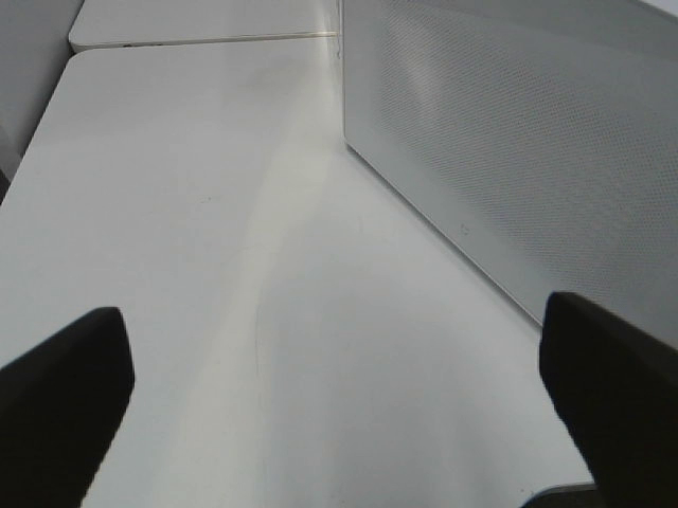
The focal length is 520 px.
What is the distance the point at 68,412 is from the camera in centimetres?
9.6

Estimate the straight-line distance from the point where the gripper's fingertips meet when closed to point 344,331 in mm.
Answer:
287

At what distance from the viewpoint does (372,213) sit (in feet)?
1.587

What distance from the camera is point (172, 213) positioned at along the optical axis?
49.5 centimetres

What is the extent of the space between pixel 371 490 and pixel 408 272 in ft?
0.565

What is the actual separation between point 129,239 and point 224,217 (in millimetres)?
85

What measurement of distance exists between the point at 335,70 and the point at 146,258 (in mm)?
332

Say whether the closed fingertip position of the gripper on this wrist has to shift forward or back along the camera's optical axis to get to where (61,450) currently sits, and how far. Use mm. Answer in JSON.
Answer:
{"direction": "back", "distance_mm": 27}

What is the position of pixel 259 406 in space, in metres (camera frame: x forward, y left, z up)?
(0.367, 0.055, -0.123)

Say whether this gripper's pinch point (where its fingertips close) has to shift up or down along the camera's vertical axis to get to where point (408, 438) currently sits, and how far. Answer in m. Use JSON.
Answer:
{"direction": "down", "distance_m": 0.106}

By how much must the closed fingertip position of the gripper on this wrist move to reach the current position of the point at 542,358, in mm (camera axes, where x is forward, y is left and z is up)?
(3, -48, 2)

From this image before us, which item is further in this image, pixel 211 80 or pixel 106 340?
pixel 211 80

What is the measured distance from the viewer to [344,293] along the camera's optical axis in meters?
0.427

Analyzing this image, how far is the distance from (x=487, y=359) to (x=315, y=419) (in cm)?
13.2

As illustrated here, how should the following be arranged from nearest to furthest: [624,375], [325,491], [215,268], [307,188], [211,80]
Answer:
[624,375], [325,491], [215,268], [307,188], [211,80]

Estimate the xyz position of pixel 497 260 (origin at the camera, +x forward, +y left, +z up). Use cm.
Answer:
(41.3, -12.6, -2.4)

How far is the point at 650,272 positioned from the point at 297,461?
24.1 cm

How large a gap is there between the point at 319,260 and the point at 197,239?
0.374 ft

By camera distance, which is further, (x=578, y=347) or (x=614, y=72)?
(x=614, y=72)

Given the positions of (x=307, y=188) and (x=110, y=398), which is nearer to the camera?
(x=110, y=398)

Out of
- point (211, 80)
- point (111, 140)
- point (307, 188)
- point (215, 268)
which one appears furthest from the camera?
point (211, 80)

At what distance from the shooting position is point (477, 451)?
0.342 m

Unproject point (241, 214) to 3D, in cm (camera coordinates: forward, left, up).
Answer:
(49.0, 9.0, 1.6)

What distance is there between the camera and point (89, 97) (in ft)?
2.055

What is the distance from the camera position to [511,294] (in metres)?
0.414

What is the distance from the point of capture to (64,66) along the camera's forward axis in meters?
0.703

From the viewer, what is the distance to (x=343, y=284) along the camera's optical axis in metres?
0.433
